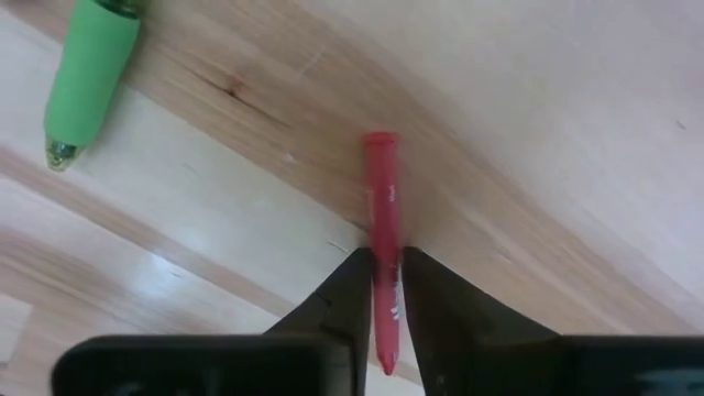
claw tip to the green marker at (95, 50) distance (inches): 3.6
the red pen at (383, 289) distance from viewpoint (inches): 4.3
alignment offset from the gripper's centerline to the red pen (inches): 0.0 to the left / 0.3 down
